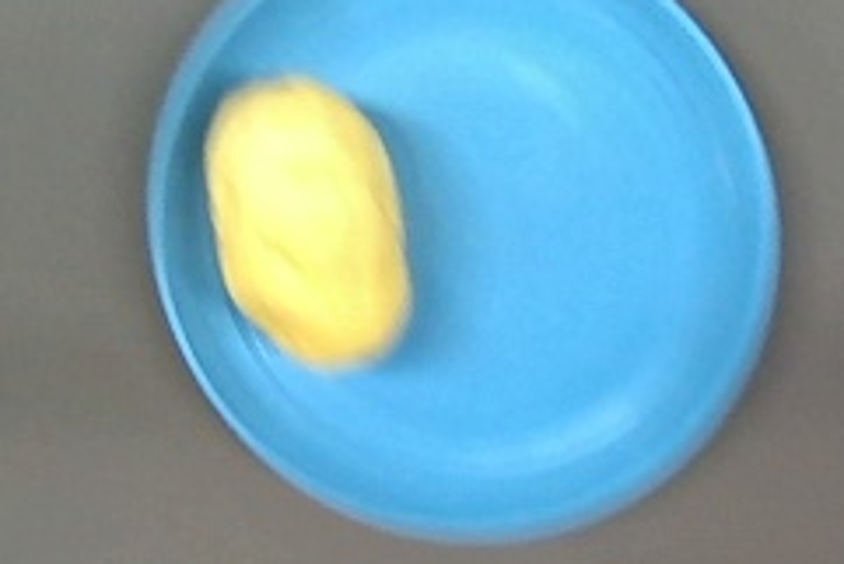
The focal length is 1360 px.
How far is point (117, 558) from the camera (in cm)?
49.7
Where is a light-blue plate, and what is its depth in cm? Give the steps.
Location: (572, 138)
Edge pixels: (152, 224), (775, 224)
Size in pixels = 775 − 152 = 623 px
Actual size ≈ 19.9 cm
Distance = focal length × actual size / size in pixels = 1360 × 19.9 / 623 = 43.4 cm
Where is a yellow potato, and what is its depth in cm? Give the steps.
Location: (306, 215)
Edge pixels: (284, 77), (331, 364)
Size in pixels = √((331 − 284)² + (364 − 77)²) = 291 px
Actual size ≈ 8.9 cm
Distance = focal length × actual size / size in pixels = 1360 × 8.9 / 291 = 41.6 cm
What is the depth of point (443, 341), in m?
0.46
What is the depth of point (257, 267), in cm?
40.7
